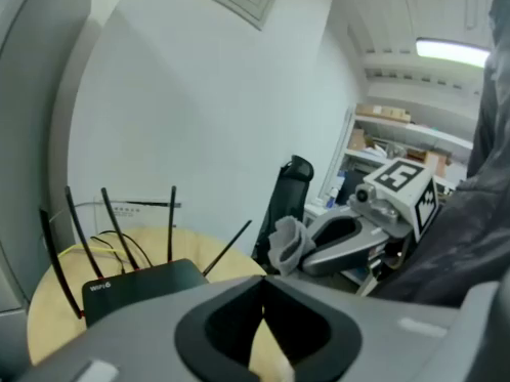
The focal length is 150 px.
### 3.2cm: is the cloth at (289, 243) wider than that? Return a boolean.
true

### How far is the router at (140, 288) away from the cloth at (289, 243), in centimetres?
Roughly 29.4cm in a straight line.

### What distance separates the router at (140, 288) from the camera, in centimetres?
Estimated at 22.8cm.

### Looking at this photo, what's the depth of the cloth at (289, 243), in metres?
It's 0.143m away.

